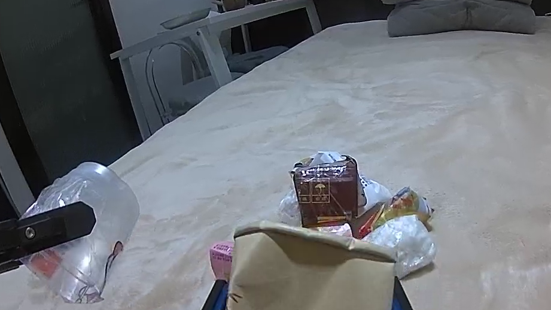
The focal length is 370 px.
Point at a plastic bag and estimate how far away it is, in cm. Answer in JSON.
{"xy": [405, 234], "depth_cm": 26.4}
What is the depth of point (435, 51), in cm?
93.7
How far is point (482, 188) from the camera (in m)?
0.35
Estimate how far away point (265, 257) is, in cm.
10.4
